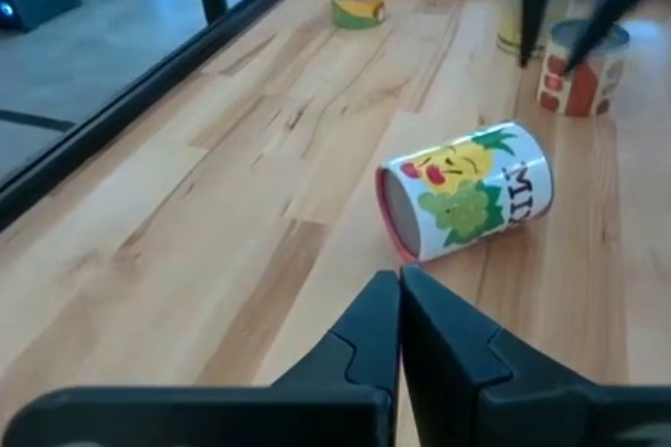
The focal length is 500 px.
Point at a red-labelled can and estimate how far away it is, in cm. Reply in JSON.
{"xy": [577, 93], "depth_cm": 38.9}
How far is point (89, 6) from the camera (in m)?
3.187
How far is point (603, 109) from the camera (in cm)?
40.0
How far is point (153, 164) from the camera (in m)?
0.394
